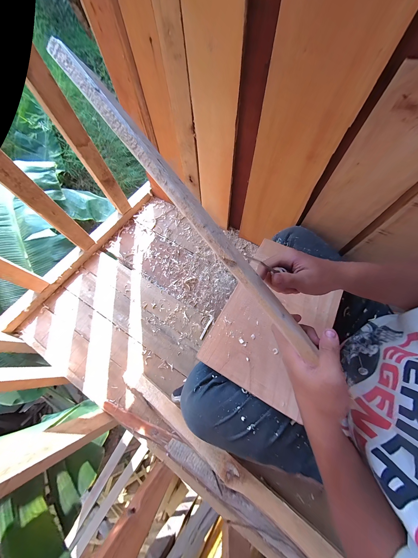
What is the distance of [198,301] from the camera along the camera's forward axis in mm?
640

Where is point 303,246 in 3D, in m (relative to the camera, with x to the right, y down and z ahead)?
(0.239, -0.082, 0.472)

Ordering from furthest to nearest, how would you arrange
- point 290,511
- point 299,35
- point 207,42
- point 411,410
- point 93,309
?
point 93,309
point 290,511
point 207,42
point 299,35
point 411,410

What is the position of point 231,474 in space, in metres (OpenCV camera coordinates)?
(0.051, 0.437, 0.418)

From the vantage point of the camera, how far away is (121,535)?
0.27m

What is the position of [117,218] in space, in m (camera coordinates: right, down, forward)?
(-0.376, -0.249, 0.772)

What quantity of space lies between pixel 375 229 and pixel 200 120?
1.604ft

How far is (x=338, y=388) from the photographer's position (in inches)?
7.69

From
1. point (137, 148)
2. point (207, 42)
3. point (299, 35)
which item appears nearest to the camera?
point (137, 148)

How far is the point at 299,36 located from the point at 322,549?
34.87 inches

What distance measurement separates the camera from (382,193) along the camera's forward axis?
0.37 m

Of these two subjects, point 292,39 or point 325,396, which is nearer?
point 325,396

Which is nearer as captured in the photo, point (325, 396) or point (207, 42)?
point (325, 396)

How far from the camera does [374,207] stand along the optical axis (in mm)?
400

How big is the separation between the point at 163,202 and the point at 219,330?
666 mm

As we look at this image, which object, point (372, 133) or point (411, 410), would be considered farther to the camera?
point (372, 133)

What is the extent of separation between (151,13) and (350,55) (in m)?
0.36

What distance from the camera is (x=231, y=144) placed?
460 mm

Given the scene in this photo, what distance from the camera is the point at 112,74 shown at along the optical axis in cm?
48.3

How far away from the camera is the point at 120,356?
583 millimetres

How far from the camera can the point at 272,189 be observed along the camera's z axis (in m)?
0.49

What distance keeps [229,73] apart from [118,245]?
2.017ft

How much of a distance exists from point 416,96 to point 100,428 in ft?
2.79
